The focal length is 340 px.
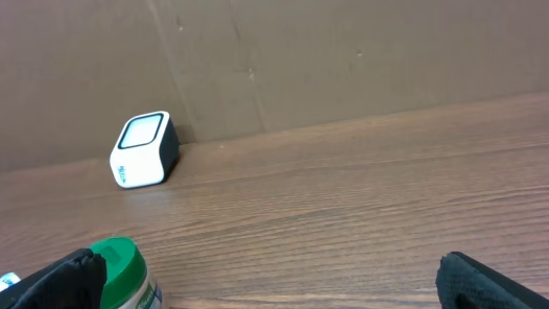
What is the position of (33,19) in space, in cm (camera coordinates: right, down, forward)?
(-45.7, -25.7, 63.3)

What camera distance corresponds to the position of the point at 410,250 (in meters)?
0.325

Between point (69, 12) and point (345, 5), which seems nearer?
point (345, 5)

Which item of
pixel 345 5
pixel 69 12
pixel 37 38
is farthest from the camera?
pixel 37 38

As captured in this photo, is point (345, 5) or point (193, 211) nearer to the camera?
point (193, 211)

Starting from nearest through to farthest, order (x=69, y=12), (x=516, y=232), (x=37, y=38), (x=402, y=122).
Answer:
(x=516, y=232), (x=402, y=122), (x=69, y=12), (x=37, y=38)

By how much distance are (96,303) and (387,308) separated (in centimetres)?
25.0

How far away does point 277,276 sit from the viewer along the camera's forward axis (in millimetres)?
337

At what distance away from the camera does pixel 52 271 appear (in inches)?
2.98

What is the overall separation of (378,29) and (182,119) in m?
0.404

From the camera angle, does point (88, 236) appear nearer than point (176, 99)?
Yes

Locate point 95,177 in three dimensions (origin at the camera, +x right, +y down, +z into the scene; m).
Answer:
(-0.349, 0.046, 0.662)

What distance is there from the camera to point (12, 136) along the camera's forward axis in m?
0.792

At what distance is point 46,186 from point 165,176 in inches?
11.69

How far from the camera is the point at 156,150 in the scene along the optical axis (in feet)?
1.810

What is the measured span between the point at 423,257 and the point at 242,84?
42.9 cm

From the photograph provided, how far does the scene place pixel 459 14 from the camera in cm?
50.4

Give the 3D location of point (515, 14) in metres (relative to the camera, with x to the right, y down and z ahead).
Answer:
(0.359, -0.210, 0.490)

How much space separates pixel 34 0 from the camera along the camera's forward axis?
2.012ft

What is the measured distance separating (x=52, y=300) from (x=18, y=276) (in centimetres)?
47.8

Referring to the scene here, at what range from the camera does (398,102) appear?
589mm

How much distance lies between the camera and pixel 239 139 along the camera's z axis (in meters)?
0.661

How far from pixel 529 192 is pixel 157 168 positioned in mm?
506
